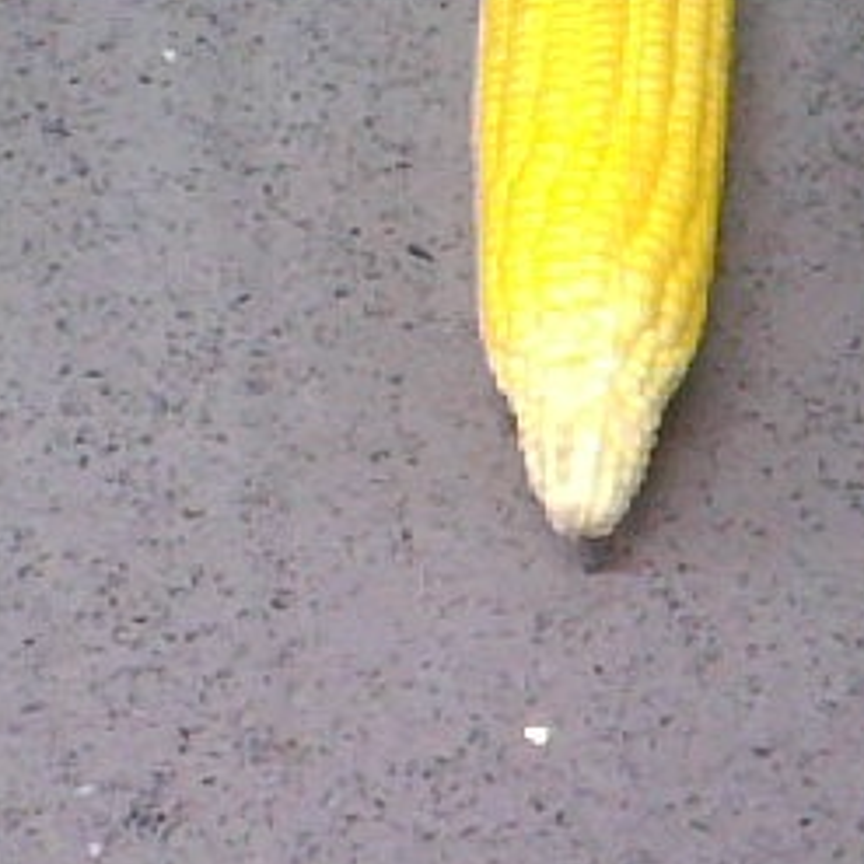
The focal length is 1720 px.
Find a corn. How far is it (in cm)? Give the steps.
Position in the image: (603, 71)
Opposite edges: (478, 152), (723, 157)
Size in pixels = sqrt((723 - 478)^2 + (157 - 152)^2) = 245 px
True size: about 4.5 cm
Distance from the camera = focal length * true size / size in pixels = 1720 * 4.5 / 245 = 31.6 cm
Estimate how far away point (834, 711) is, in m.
0.293
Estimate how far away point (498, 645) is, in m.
0.301
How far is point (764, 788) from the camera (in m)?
0.285
